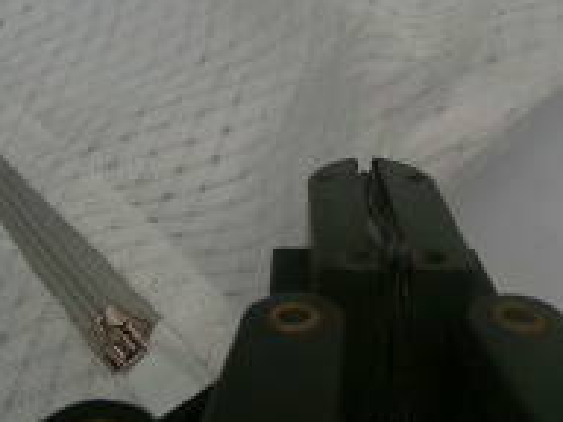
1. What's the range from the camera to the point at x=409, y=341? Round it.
8 centimetres
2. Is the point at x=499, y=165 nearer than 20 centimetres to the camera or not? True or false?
true
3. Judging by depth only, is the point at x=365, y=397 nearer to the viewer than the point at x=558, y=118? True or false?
true
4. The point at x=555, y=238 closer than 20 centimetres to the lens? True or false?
true
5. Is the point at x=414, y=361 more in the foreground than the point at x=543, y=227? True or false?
true
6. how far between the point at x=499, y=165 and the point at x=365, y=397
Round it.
10 centimetres
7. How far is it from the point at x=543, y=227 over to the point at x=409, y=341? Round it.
10 centimetres
